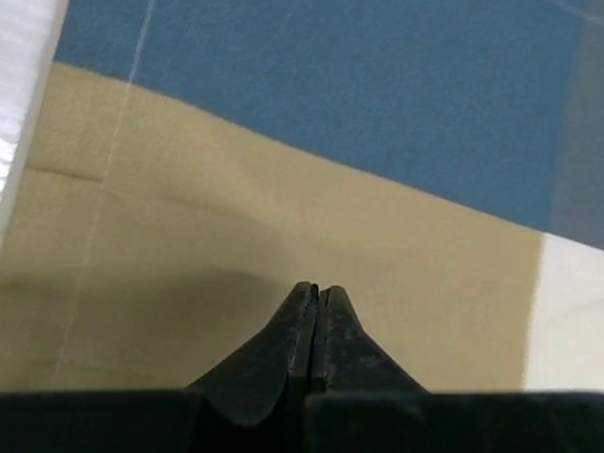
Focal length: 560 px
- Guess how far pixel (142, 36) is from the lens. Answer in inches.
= 6.6
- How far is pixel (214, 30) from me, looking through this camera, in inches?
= 6.9
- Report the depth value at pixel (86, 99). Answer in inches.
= 6.4
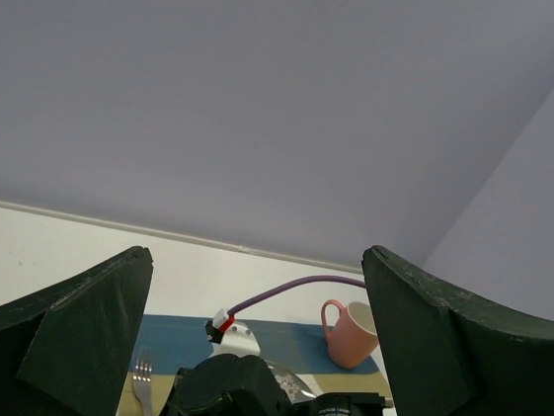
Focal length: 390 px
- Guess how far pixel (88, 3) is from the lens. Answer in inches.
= 22.5
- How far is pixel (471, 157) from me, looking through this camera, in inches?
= 37.5
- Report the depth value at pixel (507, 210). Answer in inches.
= 37.2
